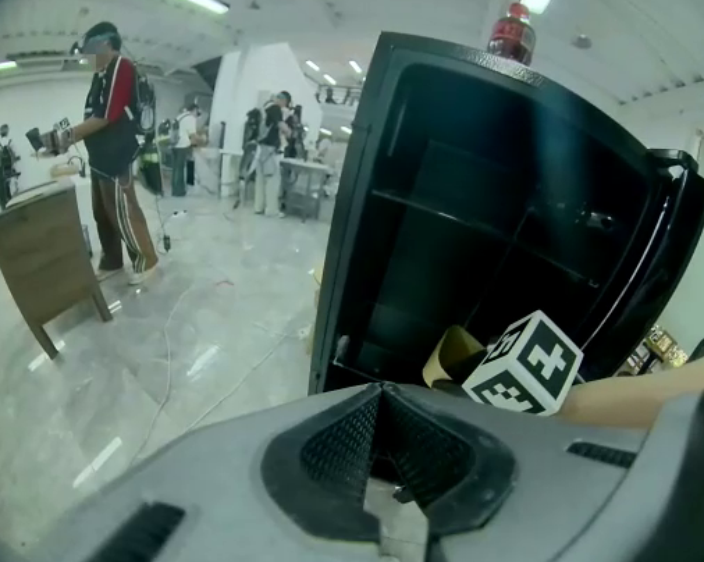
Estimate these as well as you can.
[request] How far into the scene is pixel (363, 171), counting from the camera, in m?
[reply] Pixel (363, 171) has a depth from the camera of 0.202 meters.
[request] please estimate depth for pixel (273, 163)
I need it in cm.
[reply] Relative to the camera, pixel (273, 163) sits at a depth of 227.4 centimeters.
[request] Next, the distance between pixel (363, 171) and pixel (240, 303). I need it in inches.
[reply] Measured point to point, pixel (363, 171) and pixel (240, 303) are 51.4 inches apart.
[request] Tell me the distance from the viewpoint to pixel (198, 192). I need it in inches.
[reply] The depth of pixel (198, 192) is 112.7 inches.
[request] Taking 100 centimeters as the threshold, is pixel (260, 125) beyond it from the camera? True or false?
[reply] True
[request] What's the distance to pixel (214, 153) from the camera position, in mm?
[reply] Pixel (214, 153) appears at a camera distance of 2639 millimeters.
